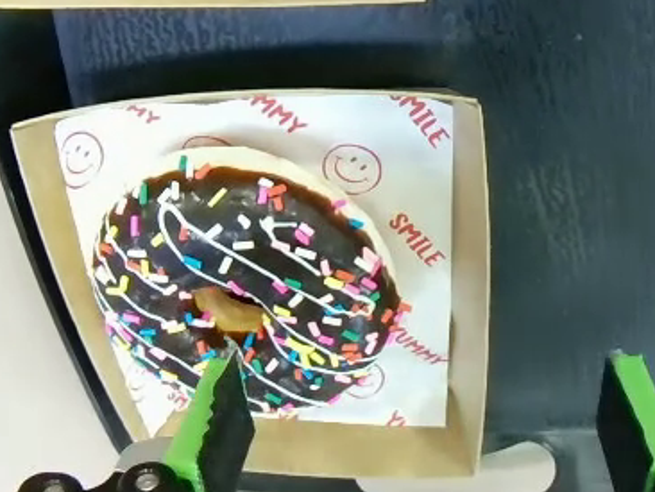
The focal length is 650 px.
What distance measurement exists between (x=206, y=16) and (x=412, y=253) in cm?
9.1

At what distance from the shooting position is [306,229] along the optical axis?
6.69 inches

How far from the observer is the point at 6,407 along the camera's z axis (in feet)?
1.012

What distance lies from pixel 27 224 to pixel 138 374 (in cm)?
6.5

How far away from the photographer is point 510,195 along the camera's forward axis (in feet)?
0.635

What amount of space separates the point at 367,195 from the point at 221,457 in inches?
3.51

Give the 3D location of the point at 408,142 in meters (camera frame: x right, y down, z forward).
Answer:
(0.022, -0.028, 0.171)

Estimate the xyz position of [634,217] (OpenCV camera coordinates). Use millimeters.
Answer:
(98, -8, 192)

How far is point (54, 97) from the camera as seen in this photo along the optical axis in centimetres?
19.3

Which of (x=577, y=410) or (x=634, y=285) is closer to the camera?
(x=634, y=285)

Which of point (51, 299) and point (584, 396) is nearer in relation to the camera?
point (51, 299)

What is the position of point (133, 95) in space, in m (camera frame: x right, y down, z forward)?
(-0.061, -0.046, 0.193)

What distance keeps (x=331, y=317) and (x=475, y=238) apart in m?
0.047

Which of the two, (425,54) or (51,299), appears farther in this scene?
(51,299)

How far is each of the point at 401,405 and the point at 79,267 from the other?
4.76 inches

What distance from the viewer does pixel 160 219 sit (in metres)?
0.176

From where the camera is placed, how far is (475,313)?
0.638 feet

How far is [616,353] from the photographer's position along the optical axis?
224mm

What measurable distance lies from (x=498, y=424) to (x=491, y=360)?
0.038 metres

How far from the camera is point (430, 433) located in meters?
0.233

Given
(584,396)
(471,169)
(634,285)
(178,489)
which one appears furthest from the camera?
(584,396)

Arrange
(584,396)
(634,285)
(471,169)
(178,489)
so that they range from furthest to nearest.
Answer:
(584,396), (634,285), (471,169), (178,489)

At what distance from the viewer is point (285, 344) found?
19.4cm
